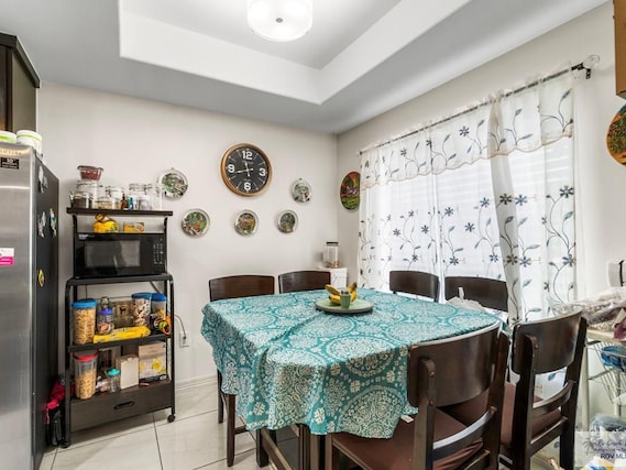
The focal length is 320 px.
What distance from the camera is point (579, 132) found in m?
1.78

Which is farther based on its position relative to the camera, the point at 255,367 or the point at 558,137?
the point at 558,137

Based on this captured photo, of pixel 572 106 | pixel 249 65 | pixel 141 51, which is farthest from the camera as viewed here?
pixel 249 65

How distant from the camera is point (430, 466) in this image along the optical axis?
858mm

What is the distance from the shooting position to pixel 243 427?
1.93 m

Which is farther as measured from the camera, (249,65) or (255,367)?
(249,65)

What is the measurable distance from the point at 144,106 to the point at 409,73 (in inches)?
83.7

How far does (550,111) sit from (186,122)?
104 inches

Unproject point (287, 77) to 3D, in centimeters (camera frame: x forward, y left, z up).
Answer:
(262, 22, 130)

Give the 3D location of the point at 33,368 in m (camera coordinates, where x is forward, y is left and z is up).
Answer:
(1.52, 1.38, -0.65)

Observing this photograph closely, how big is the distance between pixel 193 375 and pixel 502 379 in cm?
254

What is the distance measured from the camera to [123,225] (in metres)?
2.41

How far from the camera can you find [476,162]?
2224 mm

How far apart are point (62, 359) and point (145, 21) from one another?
95.7 inches

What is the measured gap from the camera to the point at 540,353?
3.43 ft

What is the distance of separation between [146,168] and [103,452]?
200cm

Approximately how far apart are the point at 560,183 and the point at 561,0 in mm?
934

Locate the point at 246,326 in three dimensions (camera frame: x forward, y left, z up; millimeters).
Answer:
(1368, 289, -396)

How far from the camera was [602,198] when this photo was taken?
170cm

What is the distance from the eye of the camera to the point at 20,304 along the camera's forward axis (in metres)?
1.48

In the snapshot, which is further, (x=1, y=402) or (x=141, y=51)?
(x=141, y=51)

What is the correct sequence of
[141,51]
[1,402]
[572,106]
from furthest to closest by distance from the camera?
1. [141,51]
2. [572,106]
3. [1,402]

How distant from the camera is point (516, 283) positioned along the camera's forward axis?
1.97 m
